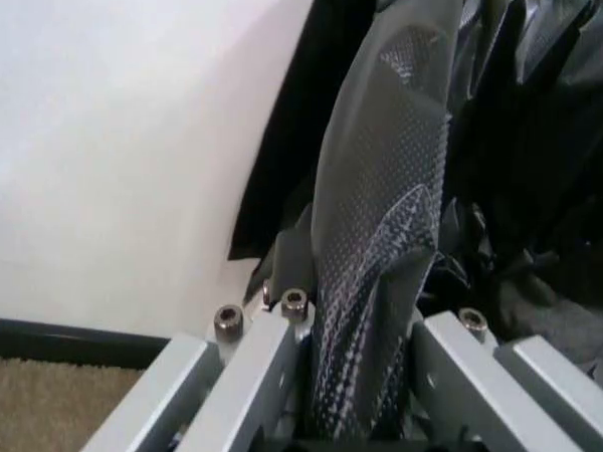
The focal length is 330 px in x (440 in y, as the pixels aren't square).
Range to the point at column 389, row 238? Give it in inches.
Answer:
3.6
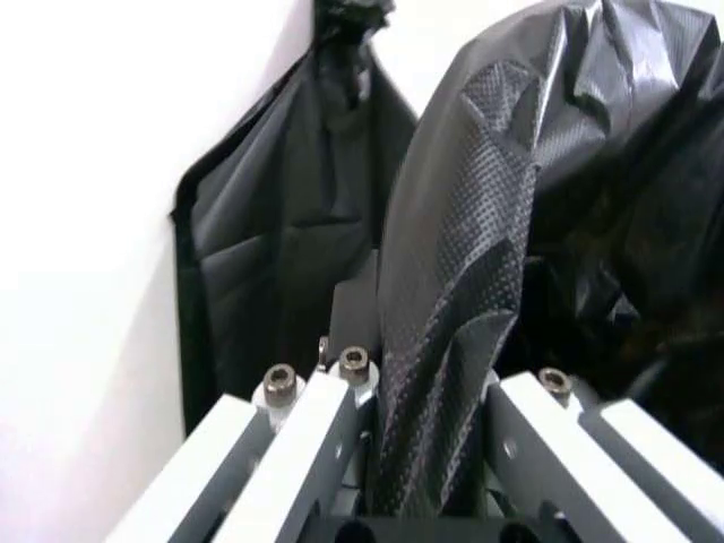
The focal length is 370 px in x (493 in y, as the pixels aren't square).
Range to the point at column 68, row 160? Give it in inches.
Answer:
10.0
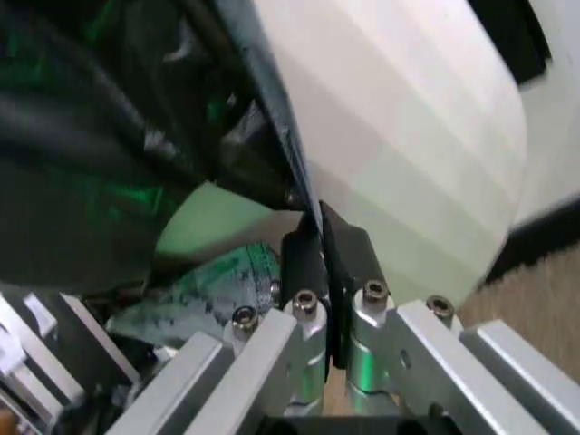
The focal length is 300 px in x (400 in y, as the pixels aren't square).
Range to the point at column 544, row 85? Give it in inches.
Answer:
12.8
